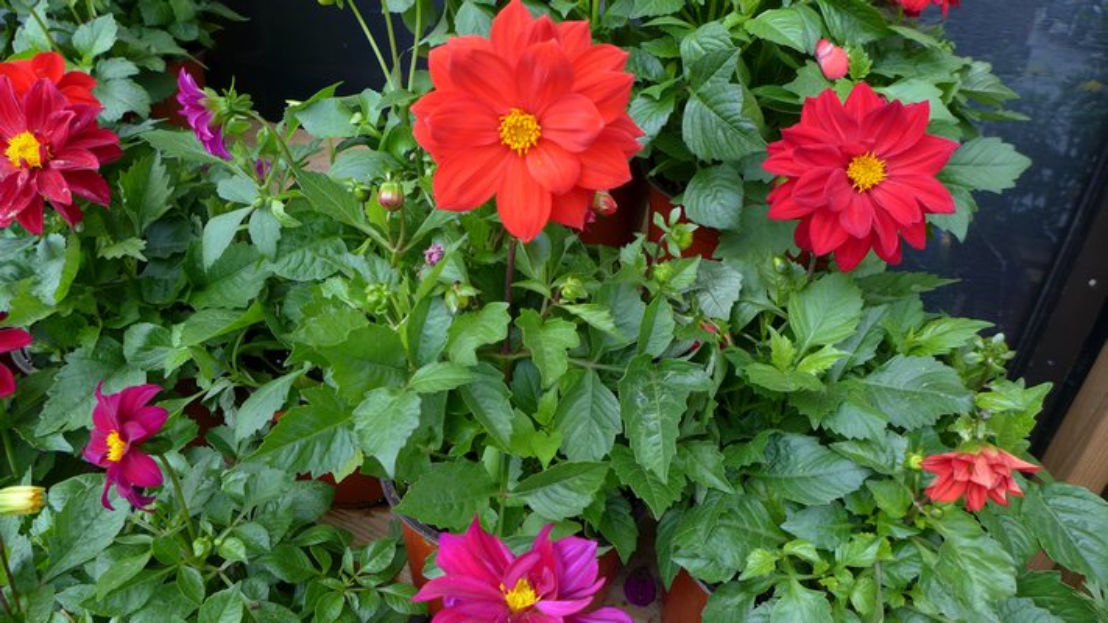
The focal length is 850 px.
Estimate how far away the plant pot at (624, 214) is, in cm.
93.5
